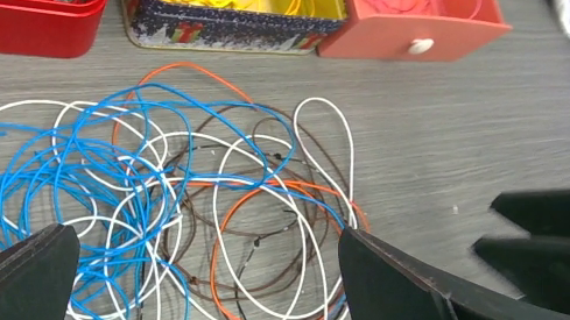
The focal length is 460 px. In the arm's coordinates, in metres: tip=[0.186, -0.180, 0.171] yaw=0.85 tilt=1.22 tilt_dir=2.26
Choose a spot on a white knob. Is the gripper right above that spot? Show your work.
White knob: at (420, 45)
Where the gripper would land: (115, 282)
Error right in the picture ~ 0.256 m
Error up in the picture ~ 0.216 m
Picture right, in the arm's axes = (cos(yaw), sin(yaw)) = (cos(0.85), sin(0.85)) = (0.660, 0.751)
Picture up, in the arm's axes = (-sin(yaw), cos(yaw)) = (-0.751, 0.660)
Move = error right * picture right + error up * picture up = 0.256 * (0.660, 0.751) + 0.216 * (-0.751, 0.660) = (0.007, 0.335) m
Target = tip + move = (0.186, -0.180) + (0.007, 0.335) = (0.193, 0.155) m
Length of the move = sqrt(0.007**2 + 0.335**2) = 0.335 m
Lined up (within 0.02 m)? 0.335 >= 0.02, so no
